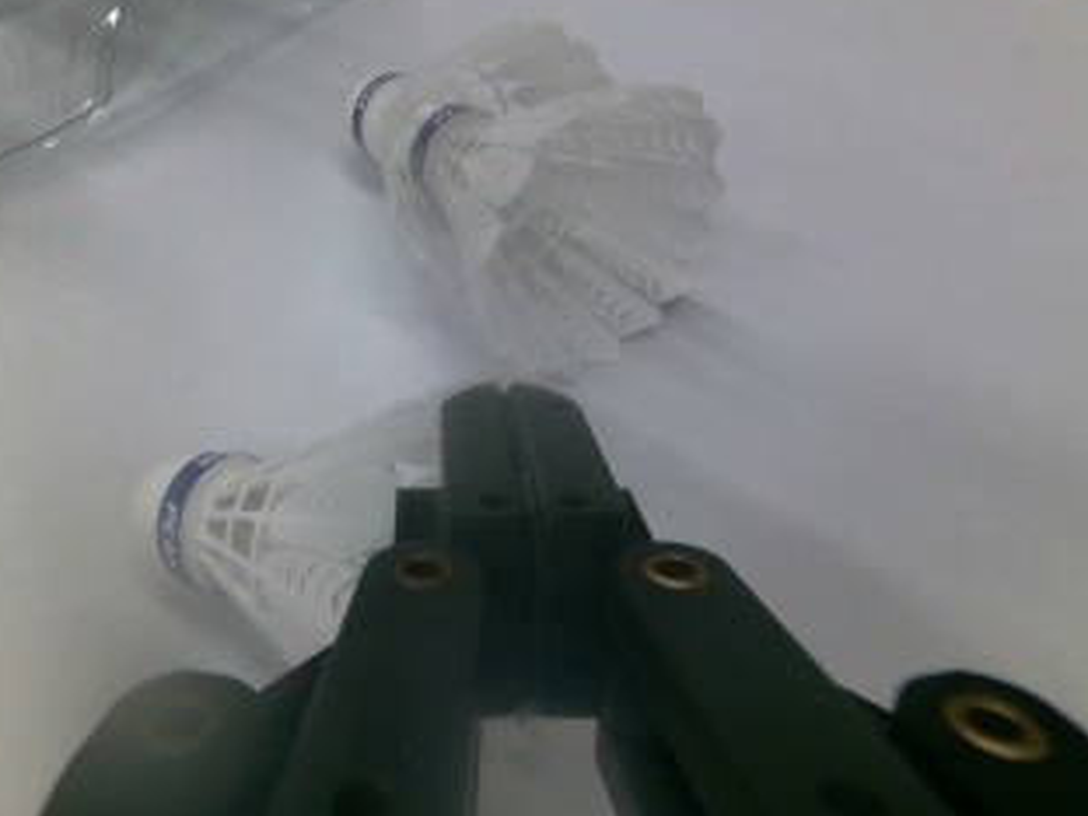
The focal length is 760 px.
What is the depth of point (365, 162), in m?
0.230
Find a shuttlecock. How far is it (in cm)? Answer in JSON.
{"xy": [502, 169], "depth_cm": 12.7}
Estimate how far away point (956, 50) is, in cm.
23.7
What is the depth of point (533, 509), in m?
0.083
